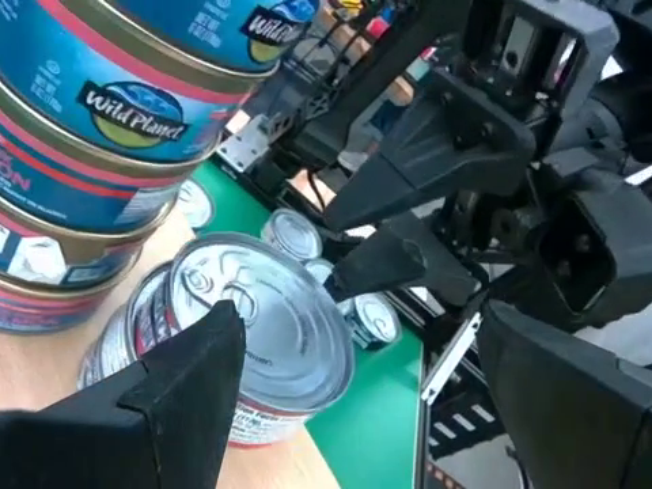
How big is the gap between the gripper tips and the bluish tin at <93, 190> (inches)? 3.9 in
